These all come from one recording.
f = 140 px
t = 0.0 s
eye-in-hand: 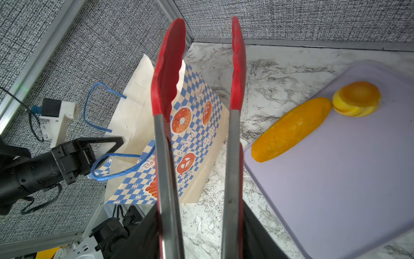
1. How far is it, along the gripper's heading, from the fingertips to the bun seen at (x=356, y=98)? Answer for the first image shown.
Approx. 0.22 meters
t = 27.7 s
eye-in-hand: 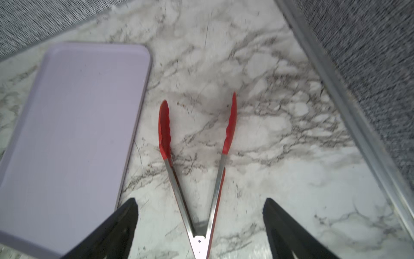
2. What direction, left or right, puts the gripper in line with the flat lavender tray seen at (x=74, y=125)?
Left
